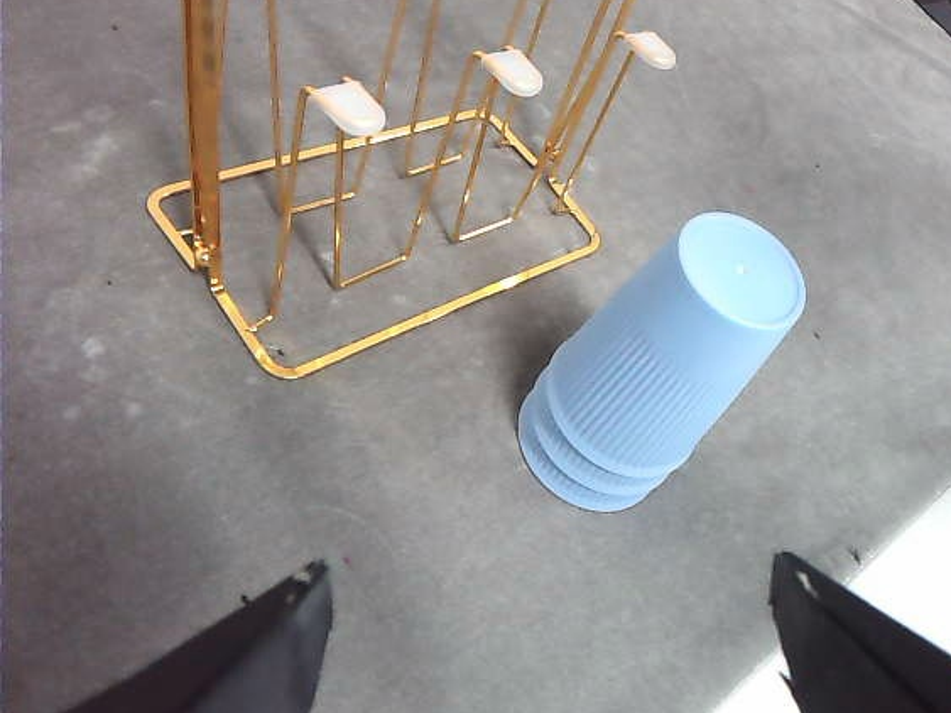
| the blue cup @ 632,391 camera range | 0.32m |
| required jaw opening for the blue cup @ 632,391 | 0.07m |
